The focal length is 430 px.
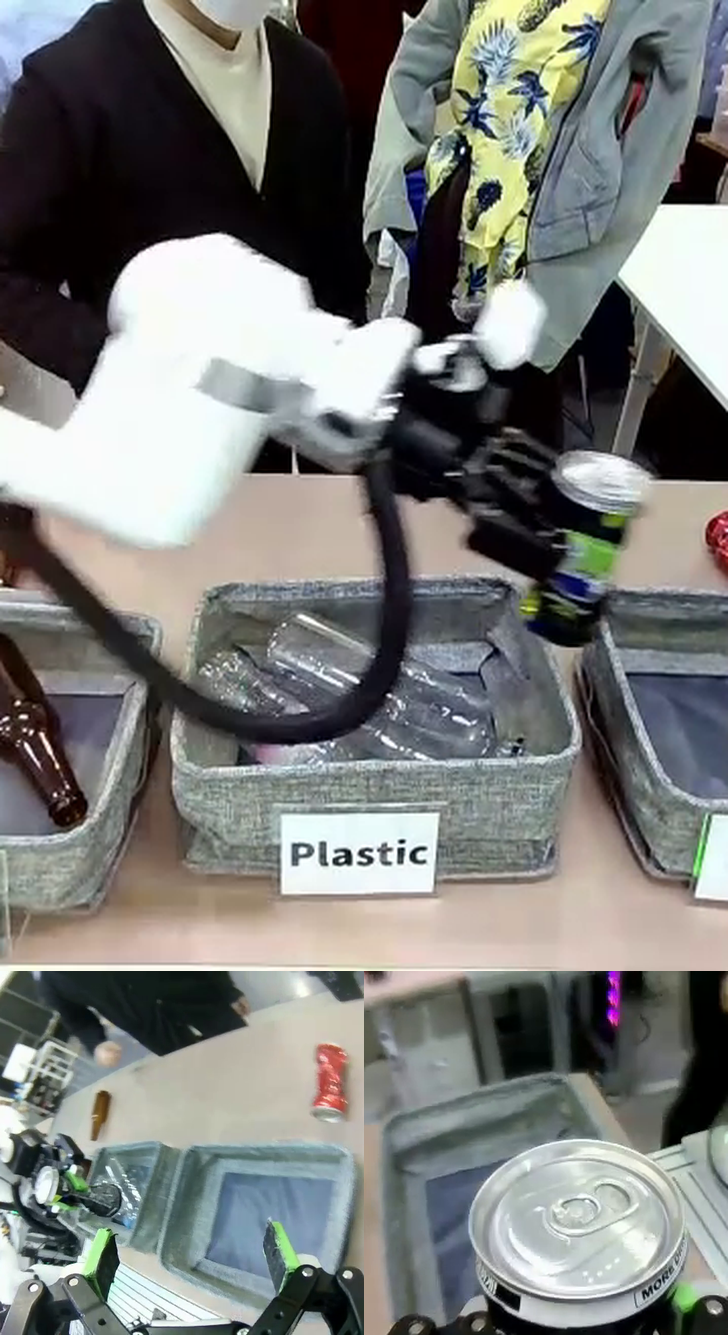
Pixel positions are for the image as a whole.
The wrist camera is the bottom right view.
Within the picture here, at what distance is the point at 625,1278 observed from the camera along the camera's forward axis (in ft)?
0.31

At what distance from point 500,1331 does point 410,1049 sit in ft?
5.36

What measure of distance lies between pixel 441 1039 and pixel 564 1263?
5.283 feet

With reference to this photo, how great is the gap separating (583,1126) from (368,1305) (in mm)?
297

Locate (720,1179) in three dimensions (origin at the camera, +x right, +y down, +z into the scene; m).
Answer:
(0.263, 0.040, 0.608)

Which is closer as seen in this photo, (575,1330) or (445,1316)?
(575,1330)

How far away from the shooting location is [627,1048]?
1.67 metres

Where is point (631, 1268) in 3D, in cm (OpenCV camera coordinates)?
(2.0, 2.7, 9.7)

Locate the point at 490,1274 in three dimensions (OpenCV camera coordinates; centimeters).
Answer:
(-1.4, 2.9, 10.0)

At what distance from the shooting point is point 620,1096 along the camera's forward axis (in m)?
1.86

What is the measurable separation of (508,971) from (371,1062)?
136.9 cm

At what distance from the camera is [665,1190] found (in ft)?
0.37

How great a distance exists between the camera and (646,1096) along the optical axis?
185.7 centimetres

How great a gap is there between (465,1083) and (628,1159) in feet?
5.46

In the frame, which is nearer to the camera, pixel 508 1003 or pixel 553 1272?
pixel 553 1272

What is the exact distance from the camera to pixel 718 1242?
555 mm

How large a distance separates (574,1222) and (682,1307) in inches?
1.48

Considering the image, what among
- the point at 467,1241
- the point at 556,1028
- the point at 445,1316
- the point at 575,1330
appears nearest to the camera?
the point at 575,1330

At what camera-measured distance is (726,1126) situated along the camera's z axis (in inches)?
25.92

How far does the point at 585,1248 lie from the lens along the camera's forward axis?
101mm

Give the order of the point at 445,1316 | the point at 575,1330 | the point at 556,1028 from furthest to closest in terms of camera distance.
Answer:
1. the point at 556,1028
2. the point at 445,1316
3. the point at 575,1330

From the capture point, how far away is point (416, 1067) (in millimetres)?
1640

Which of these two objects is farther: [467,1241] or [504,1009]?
[504,1009]
